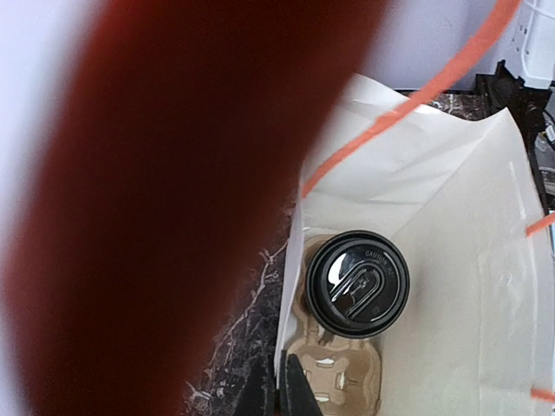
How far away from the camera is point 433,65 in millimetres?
524

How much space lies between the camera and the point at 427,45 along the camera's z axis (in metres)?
0.491

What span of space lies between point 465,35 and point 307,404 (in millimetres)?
658

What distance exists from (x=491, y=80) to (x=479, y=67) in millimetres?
38

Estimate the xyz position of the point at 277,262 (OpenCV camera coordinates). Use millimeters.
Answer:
(12, 80, 444)

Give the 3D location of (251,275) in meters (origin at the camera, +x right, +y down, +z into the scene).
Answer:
(-0.028, 0.101, 0.449)

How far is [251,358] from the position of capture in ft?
1.232

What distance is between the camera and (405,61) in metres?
0.546

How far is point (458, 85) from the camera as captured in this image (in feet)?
1.742

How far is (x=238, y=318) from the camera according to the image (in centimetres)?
41.7

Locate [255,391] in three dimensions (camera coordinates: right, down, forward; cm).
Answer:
(-0.4, 4.8, 6.9)

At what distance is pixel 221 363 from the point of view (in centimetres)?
38.5

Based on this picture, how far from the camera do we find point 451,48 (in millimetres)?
470

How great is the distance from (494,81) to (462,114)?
0.153m

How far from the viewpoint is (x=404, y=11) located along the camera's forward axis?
0.448 meters
